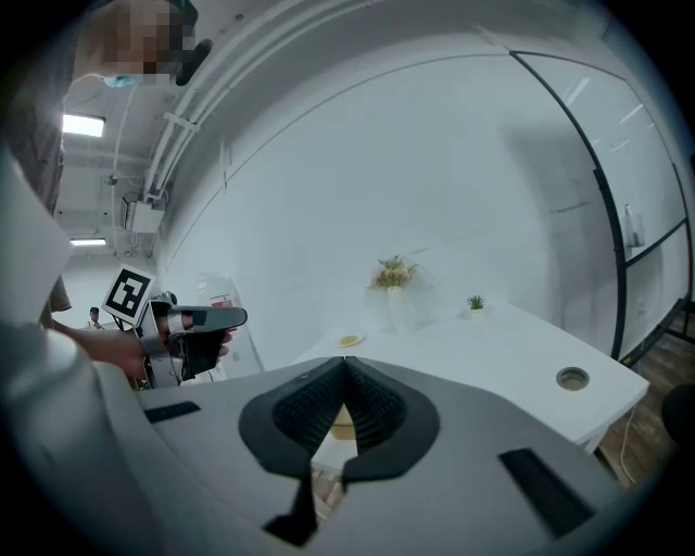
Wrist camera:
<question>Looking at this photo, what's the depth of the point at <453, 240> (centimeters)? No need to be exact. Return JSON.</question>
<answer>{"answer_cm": 61}</answer>
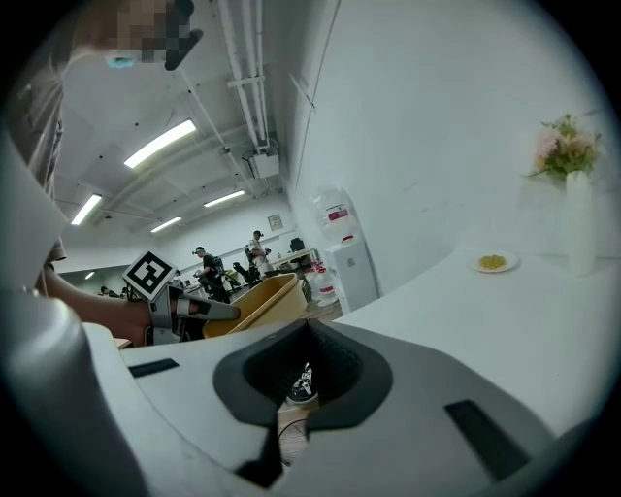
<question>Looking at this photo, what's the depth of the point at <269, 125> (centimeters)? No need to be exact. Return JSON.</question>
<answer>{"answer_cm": 252}</answer>
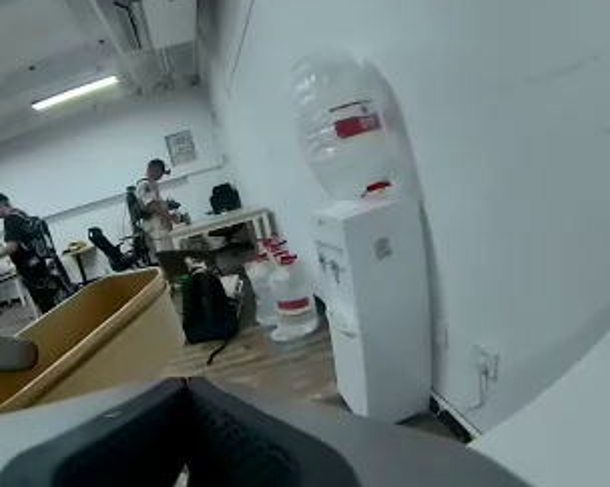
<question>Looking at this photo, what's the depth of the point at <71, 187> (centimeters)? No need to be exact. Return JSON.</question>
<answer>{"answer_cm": 394}</answer>
